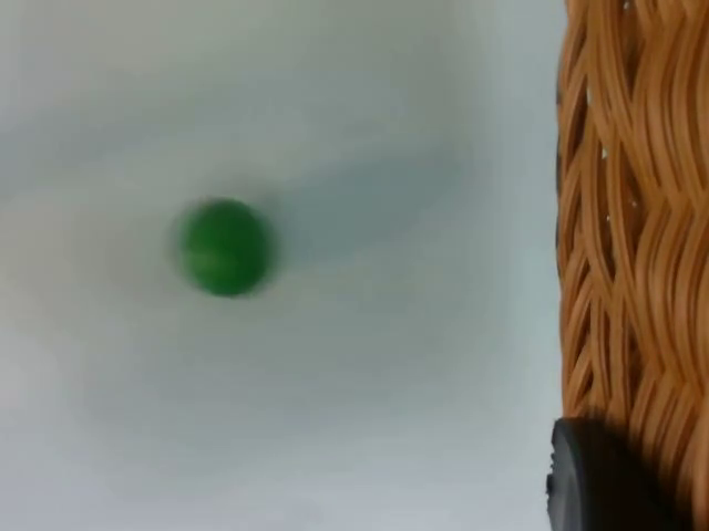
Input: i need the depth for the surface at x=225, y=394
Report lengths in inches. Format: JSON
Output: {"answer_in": 12.9}
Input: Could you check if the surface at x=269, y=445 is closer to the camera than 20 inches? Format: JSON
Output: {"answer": true}
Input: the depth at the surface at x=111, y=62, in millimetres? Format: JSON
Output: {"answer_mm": 311}
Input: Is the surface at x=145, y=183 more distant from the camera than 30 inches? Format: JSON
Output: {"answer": false}
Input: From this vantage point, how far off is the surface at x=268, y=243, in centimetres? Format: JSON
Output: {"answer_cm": 32.8}
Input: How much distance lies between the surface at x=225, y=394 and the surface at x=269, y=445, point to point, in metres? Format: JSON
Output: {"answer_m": 0.034}
